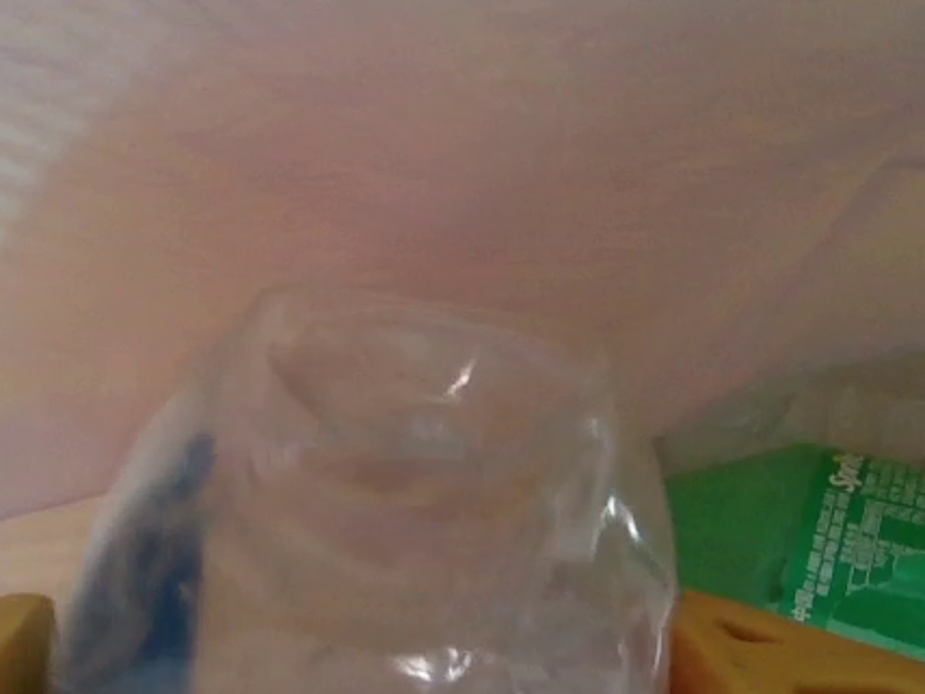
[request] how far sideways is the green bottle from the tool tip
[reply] Estimate: 10.9 cm to the right.
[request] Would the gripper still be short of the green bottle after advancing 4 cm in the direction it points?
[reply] yep
